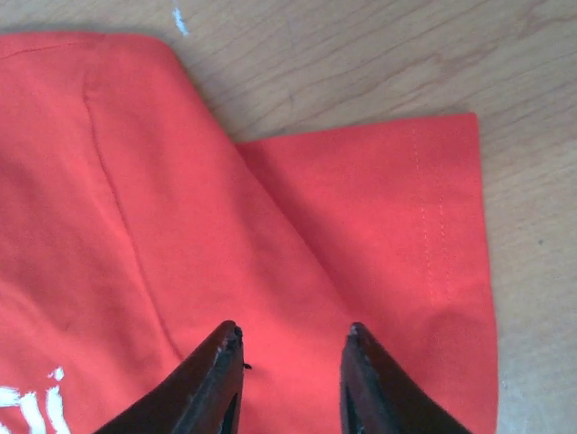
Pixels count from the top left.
- What depth would a depth sensor at the camera report for the spot at (110, 313)? Round it.
- 17 cm.
- What depth would a depth sensor at the camera report for the spot at (49, 64)? Round it.
- 17 cm.
- What depth would a depth sensor at the camera report for the spot at (521, 90)? Round it.
- 13 cm.
- What depth would a depth sensor at the camera report for the spot at (483, 105)? Round it.
- 13 cm.
- What depth would a depth sensor at the camera report for the spot at (95, 99)? Round it.
- 17 cm.
